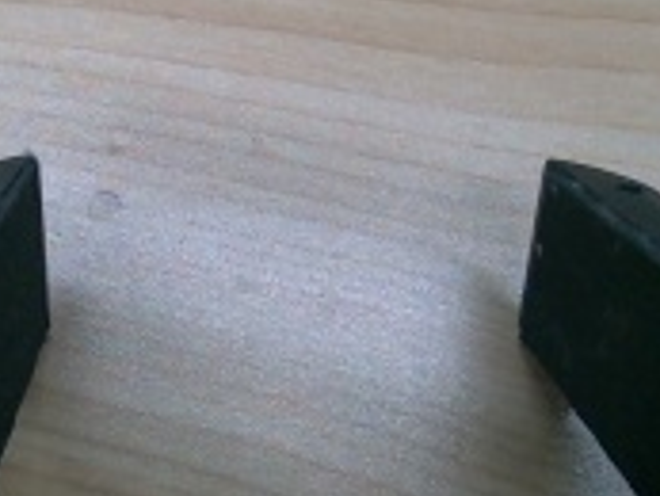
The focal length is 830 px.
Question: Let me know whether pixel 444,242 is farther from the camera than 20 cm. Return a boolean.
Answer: false

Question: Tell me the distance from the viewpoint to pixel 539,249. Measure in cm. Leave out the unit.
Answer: 9

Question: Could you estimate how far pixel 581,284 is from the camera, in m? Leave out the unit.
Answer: 0.09

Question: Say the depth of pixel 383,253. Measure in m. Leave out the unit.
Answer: 0.11

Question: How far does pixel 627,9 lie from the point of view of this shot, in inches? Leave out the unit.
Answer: 5

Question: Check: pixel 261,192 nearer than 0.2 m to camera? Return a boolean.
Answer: true

